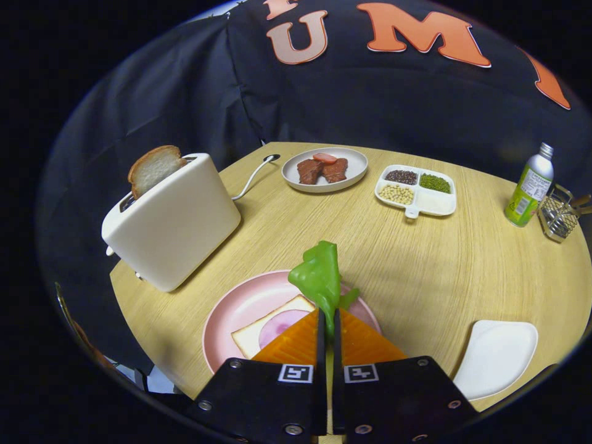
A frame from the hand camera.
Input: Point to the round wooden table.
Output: (436, 271)
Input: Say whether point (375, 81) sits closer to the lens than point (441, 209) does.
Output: No.
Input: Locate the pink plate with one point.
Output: (232, 308)
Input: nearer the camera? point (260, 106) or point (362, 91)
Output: point (362, 91)
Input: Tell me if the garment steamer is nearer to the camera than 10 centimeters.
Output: Garment steamer not visible.
